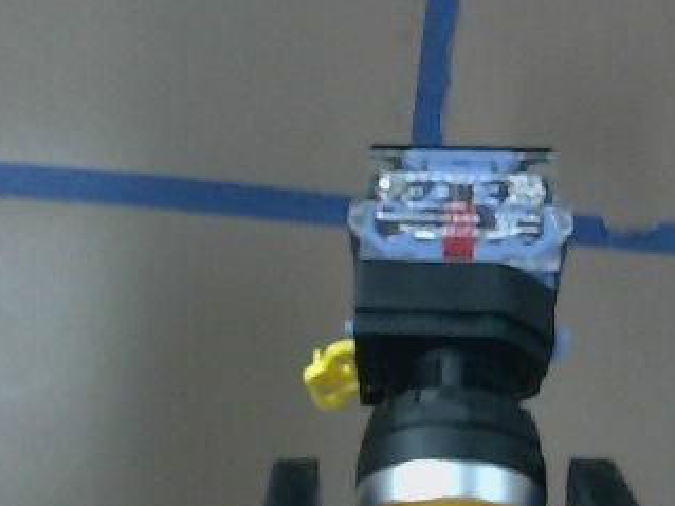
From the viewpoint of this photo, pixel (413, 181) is 16.7 cm away.
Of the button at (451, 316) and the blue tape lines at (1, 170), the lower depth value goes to the button.
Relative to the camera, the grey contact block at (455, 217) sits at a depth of 16.2 cm.
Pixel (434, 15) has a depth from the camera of 28.5 cm.
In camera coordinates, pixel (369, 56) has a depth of 28.5 cm.
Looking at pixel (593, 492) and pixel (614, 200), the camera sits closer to pixel (593, 492).
